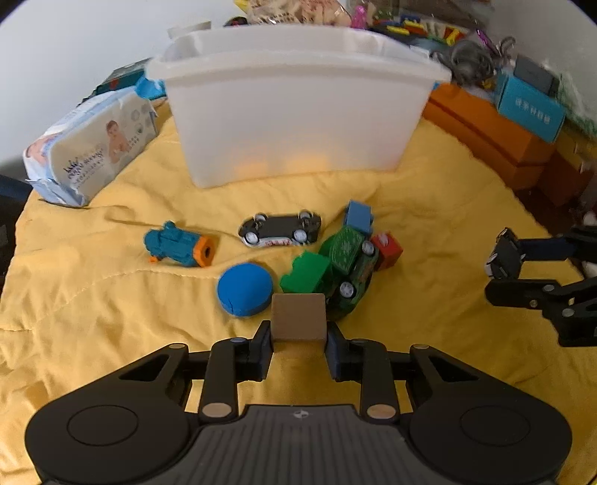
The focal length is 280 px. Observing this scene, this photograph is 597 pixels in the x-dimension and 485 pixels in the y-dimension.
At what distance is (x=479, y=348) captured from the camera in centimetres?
17.0

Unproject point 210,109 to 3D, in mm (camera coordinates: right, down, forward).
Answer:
(-71, -129, 194)

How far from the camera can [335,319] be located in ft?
0.589

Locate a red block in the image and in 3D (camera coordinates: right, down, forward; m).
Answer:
(388,250), at (0.068, -0.012, 0.202)

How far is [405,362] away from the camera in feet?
0.292

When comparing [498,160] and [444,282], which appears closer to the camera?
[444,282]

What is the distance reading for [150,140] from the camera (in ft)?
1.022

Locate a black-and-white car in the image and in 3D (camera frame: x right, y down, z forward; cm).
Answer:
[282, 231], at (-1.2, -2.7, 21.2)

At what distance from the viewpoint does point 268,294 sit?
185 millimetres

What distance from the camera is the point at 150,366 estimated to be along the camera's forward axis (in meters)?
0.079

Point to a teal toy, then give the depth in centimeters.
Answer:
[179, 248], 19.8 centimeters

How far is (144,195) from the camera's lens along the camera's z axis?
0.799 ft

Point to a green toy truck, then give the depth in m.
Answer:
[351, 261], 0.188 m

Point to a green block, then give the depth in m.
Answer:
[306, 274], 0.173 m

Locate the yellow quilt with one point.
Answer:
(112, 299)

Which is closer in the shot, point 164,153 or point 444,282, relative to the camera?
point 444,282

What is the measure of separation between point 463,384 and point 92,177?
0.353m

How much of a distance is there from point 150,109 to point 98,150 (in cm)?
10.1

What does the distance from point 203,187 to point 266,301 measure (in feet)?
0.502

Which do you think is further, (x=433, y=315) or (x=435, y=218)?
(x=435, y=218)

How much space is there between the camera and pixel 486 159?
32.5 cm

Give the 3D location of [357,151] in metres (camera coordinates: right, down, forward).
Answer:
(0.063, -0.120, 0.269)

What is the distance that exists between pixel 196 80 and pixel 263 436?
222mm
